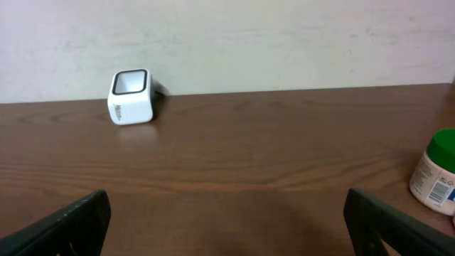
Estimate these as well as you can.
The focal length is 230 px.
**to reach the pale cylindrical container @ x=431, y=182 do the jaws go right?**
yes

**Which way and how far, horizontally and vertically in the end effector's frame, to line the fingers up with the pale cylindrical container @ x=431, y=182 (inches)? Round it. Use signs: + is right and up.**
(9, -4)

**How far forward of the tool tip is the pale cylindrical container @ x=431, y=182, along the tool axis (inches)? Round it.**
6

